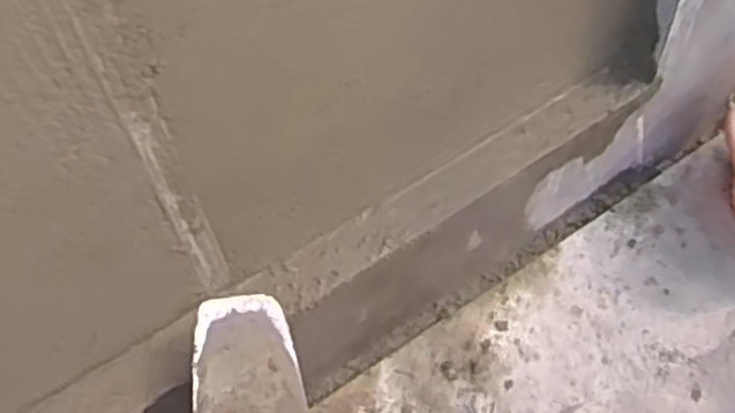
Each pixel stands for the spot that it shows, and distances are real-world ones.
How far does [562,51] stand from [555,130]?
7.7 centimetres

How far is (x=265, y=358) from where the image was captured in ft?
2.199

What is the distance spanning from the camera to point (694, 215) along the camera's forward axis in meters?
0.958

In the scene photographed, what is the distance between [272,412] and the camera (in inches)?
25.95

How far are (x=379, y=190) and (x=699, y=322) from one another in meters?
0.398

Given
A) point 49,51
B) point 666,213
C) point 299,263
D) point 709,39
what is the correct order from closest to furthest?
point 49,51
point 299,263
point 709,39
point 666,213

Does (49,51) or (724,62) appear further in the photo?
(724,62)

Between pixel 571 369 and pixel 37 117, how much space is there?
0.613 metres

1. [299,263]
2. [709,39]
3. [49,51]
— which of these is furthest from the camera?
[709,39]

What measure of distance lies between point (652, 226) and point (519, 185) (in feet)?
0.677

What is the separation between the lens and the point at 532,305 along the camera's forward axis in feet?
3.026

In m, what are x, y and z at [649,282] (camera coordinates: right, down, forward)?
(0.317, 0.086, 0.928)

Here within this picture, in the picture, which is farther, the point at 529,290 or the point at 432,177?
the point at 529,290

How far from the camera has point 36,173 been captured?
1.765 feet

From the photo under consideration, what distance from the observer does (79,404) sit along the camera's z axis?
70.7 cm

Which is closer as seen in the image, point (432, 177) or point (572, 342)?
point (432, 177)

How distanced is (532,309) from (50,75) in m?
0.591

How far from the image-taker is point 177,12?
20.75 inches

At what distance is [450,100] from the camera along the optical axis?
31.47 inches

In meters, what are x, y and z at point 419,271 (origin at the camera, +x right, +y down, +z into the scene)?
(0.053, 0.067, 0.845)

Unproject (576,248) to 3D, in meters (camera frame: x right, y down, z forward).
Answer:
(0.240, 0.049, 0.951)

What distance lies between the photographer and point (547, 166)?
0.842 meters

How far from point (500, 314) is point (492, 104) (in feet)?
0.796
